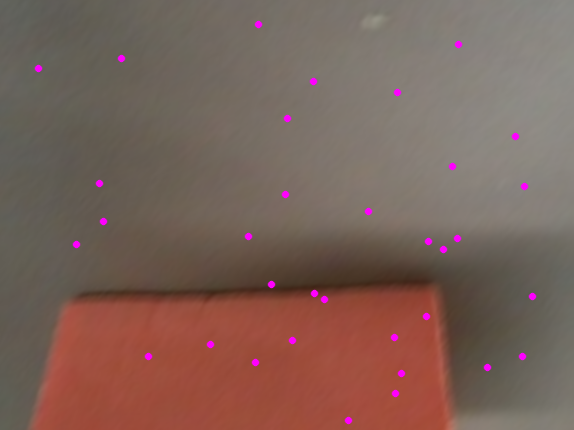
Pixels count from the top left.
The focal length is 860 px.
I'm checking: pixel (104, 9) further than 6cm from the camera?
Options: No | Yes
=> Yes
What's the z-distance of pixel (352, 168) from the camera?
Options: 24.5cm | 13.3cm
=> 13.3cm
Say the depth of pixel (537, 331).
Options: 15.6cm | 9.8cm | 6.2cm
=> 15.6cm
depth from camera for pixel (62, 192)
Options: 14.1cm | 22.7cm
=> 14.1cm
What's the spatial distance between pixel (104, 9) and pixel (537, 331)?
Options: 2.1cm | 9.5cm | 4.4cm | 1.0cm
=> 9.5cm
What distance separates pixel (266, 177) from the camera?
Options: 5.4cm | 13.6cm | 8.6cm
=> 13.6cm
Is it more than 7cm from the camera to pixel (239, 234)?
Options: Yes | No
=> Yes
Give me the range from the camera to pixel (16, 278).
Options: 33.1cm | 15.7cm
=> 15.7cm
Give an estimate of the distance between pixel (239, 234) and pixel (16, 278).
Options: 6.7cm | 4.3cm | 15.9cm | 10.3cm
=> 4.3cm
